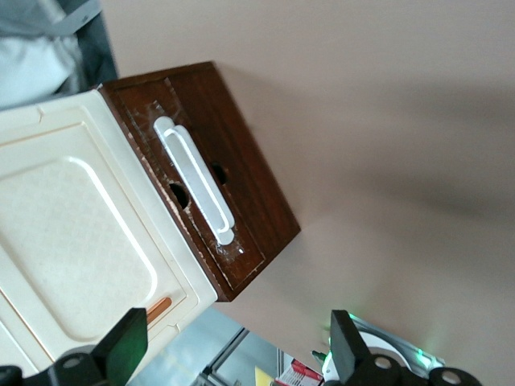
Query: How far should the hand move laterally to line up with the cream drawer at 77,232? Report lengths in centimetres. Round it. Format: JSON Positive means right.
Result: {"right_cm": -20}
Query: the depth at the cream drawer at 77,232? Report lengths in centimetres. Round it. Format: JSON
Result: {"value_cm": 36}
